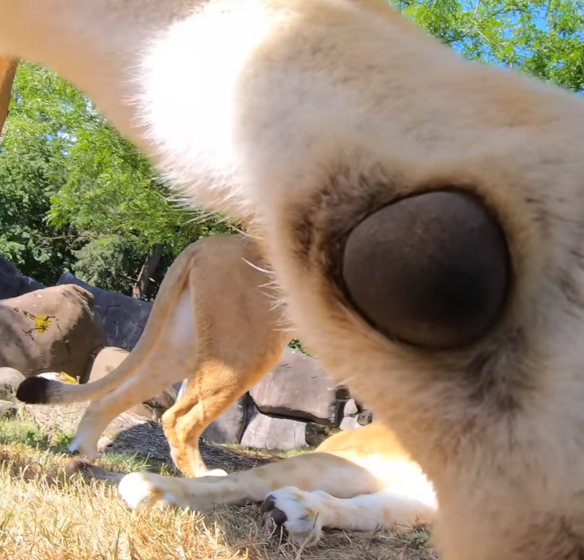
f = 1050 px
The z-distance from the camera to the lion at (x=187, y=346) is 4.3m.
